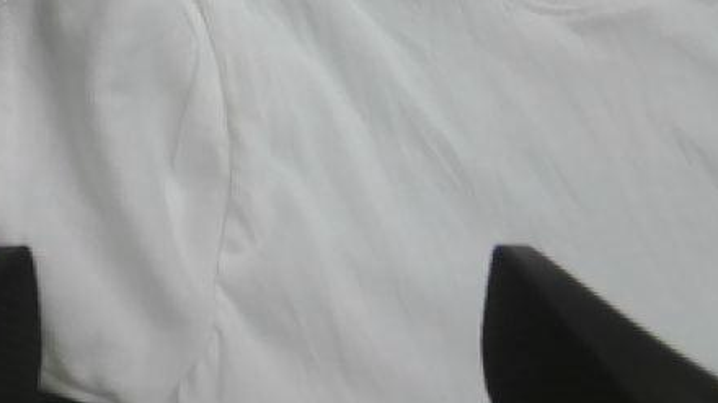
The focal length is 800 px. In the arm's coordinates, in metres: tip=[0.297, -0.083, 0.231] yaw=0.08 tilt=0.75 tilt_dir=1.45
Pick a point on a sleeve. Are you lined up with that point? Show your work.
Sleeve: at (92, 137)
Going straight down, the gripper lands at: (187, 358)
Error right in the image ~ -0.034 m
Error up in the image ~ 0.070 m
Image right, in the arm's axes = (cos(yaw), sin(yaw)) = (cos(0.08), sin(0.08)) = (0.997, 0.080)
Image up, in the arm's axes = (-sin(yaw), cos(yaw)) = (-0.080, 0.997)
Move = error right * image right + error up * image up = -0.034 * (0.997, 0.080) + 0.070 * (-0.080, 0.997) = (-0.039, 0.067) m
New position = tip + move = (0.297, -0.083) + (-0.039, 0.067) = (0.258, -0.016) m
Length of the move = sqrt((-0.039)**2 + 0.067**2) = 0.078 m
Lined up (within 0.02 m)? 0.078 >= 0.02, so no
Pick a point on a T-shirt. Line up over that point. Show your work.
T-shirt: at (371, 48)
Going straight down, the gripper lands at: (187, 358)
Error right in the image ~ 0.070 m
Error up in the image ~ 0.113 m
Image right, in the arm's axes = (cos(yaw), sin(yaw)) = (cos(0.08), sin(0.08)) = (0.997, 0.080)
Image up, in the arm's axes = (-sin(yaw), cos(yaw)) = (-0.080, 0.997)
Move = error right * image right + error up * image up = 0.070 * (0.997, 0.080) + 0.113 * (-0.080, 0.997) = (0.061, 0.118) m
New position = tip + move = (0.297, -0.083) + (0.061, 0.118) = (0.358, 0.035) m
Length of the move = sqrt(0.061**2 + 0.118**2) = 0.133 m
Lined up already (within 0.02 m)? 0.133 >= 0.02, so no
